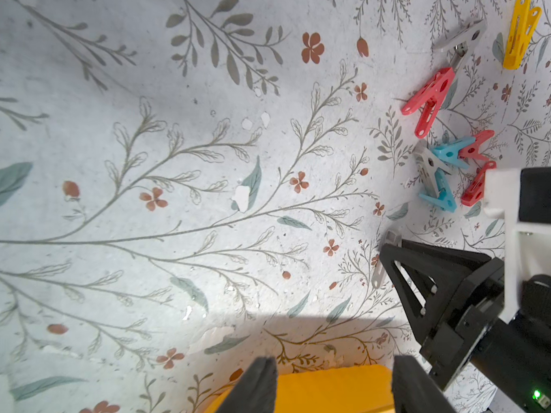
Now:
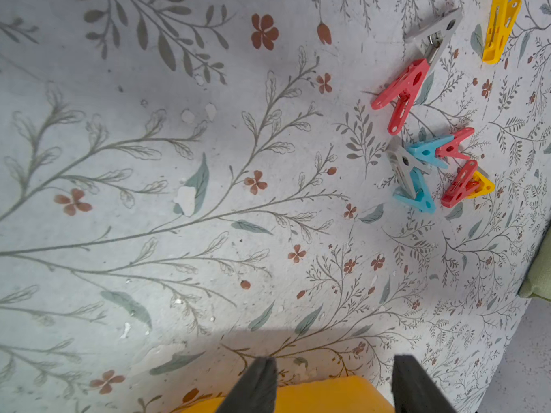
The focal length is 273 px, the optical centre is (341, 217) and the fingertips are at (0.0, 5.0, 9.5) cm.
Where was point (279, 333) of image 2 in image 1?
[313, 321]
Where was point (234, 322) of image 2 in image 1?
[275, 309]
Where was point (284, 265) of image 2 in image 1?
[320, 258]
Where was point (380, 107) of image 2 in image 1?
[410, 112]
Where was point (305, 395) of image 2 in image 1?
[334, 380]
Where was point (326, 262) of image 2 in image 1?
[356, 256]
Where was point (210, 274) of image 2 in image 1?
[258, 265]
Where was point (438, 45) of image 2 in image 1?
[463, 54]
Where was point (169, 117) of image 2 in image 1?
[232, 125]
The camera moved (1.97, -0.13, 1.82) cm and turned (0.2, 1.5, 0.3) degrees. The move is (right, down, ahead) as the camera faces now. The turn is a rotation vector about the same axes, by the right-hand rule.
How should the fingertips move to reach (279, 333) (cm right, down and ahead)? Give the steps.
Same point in image 1: (313, 321)
Lens distortion: small
Without the rotation = (313, 321) rotated by (-0.2, -1.5, -0.3) degrees = (306, 323)
Parallax in x = 306 - 279 = 27 px
Pixels from centre = 306 - 341 = -35 px
Depth = (focal length · move right - pixels from centre · move ahead) / parallax = (273 · 1.97 - (-35) · 1.82) / 27 = (537.81 - (-63.7)) / 27 = 601.51 / 27 = 22.3 cm
Right of the camera ≈ -5.0 cm
Down from the camera ≈ 8.9 cm
Offset = (right, down, depth) - fingertips = (-5.0, 8.9, 22.3) - (0.0, 5.0, 9.5) = (-5.0, 3.9, 12.8) cm
Between the fingers? no
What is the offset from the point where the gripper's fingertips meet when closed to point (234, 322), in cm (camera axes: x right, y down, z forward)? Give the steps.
Same point in image 1: (275, 309)
Lens distortion: small
Without the rotation = (275, 309) rotated by (-0.2, -1.5, -0.3) degrees = (268, 311)
Parallax in x = 268 - 234 = 34 px
Pixels from centre = 268 - 341 = -73 px
Depth = (focal length · move right - pixels from centre · move ahead) / parallax = (273 · 1.97 - (-73) · 1.82) / 34 = (537.81 - (-132.86)) / 34 = 670.67 / 34 = 19.7 cm
Right of the camera ≈ -7.7 cm
Down from the camera ≈ 7.1 cm
Offset = (right, down, depth) - fingertips = (-7.7, 7.1, 19.7) - (0.0, 5.0, 9.5) = (-7.7, 2.1, 10.2) cm
Between the fingers? no
